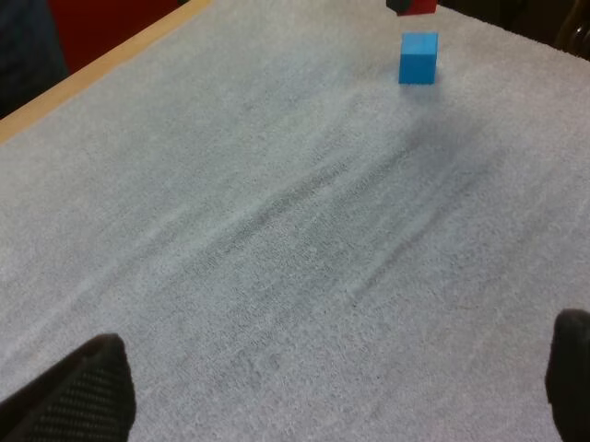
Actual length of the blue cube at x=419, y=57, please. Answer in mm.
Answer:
55 millimeters
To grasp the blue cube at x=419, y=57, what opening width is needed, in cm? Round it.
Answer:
4 centimeters
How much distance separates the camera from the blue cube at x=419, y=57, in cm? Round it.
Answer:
61 centimeters
